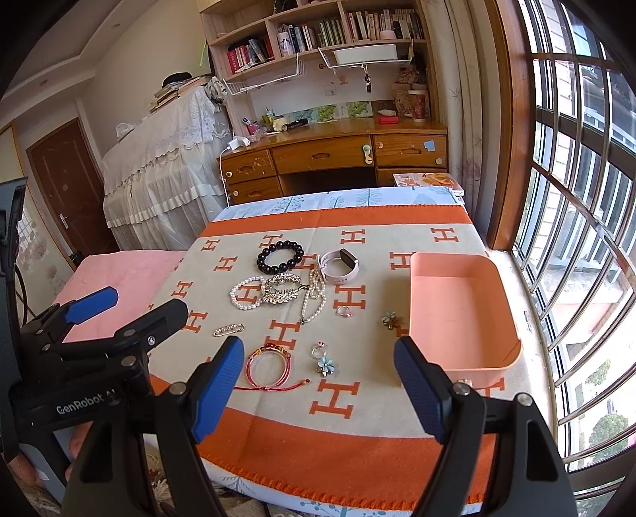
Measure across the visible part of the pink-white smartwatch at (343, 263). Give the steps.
Physical span ≈ 6.1 cm
Edges: (323, 274), (356, 258)
Span in pixels = √((356 − 323)² + (274 − 258)²) = 37 px
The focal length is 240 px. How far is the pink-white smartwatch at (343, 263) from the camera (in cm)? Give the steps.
Distance = focal length × physical span / span in pixels = 240 × 6.1 / 37 = 39.6 cm
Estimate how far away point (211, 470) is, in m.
0.190
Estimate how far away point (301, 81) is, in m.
1.200
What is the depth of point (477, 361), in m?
0.228
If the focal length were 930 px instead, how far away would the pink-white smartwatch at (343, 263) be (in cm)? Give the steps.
Distance = focal length × physical span / span in pixels = 930 × 6.1 / 37 = 153.3 cm
